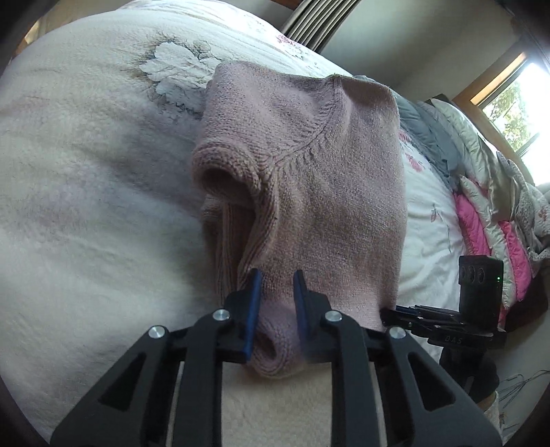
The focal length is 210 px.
Seen from the camera, which is farther off, the spot at (x=430, y=250) or the spot at (x=187, y=173)? Return JSON. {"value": "spot at (x=430, y=250)"}
So how far is the spot at (x=414, y=147) from the spot at (x=296, y=288) in millimetres? Return JSON. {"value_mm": 914}
Report the point-to-point distance between the spot at (x=295, y=266) and the spot at (x=187, y=173). Use millimetres. Return JSON. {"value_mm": 97}
